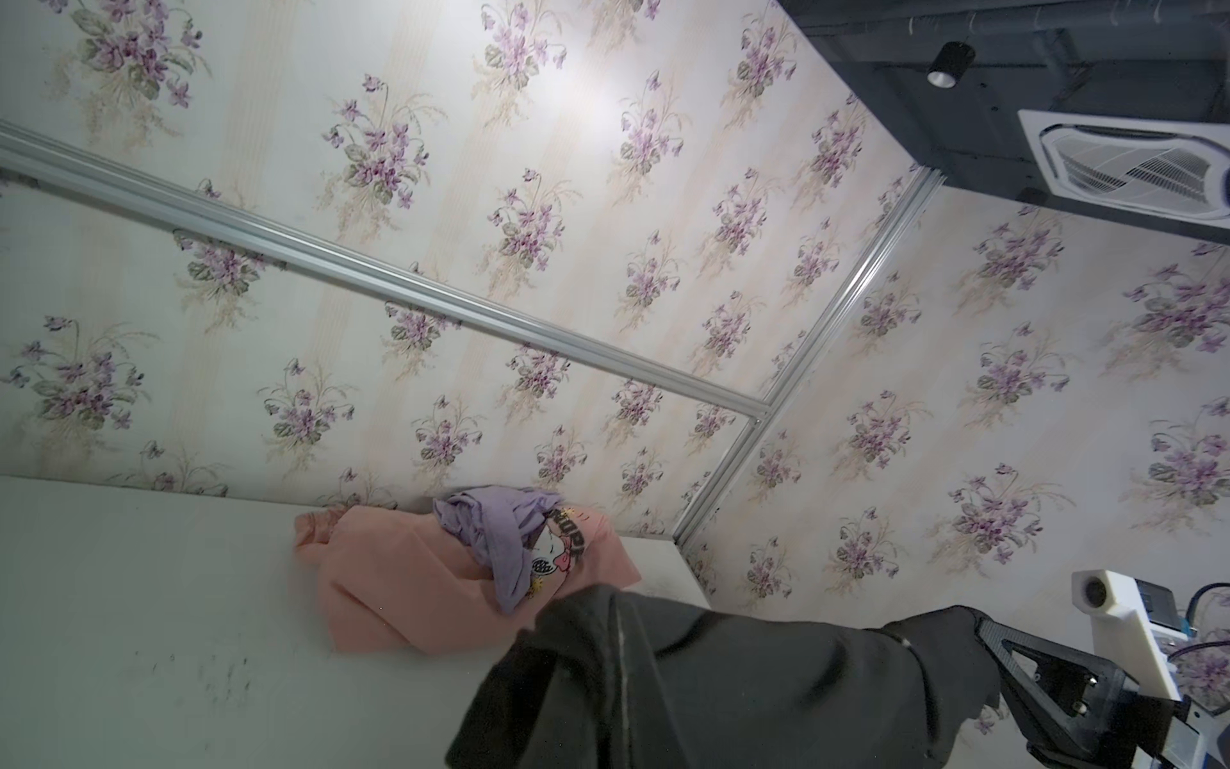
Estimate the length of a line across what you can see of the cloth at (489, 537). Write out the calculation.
Real size ~ 15.2 cm
Edges: (437, 518), (529, 552)
Size in pixels = sqrt((529 - 437)**2 + (552 - 518)**2) = 98 px
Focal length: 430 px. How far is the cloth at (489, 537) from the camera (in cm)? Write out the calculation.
Depth = focal length * real size / size in pixels = 430 * 15.2 / 98 = 66.7 cm
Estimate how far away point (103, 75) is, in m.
0.437
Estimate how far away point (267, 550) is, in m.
0.590
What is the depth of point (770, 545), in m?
0.972
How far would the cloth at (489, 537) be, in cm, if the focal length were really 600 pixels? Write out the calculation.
Depth = focal length * real size / size in pixels = 600 * 15.2 / 98 = 93.1 cm
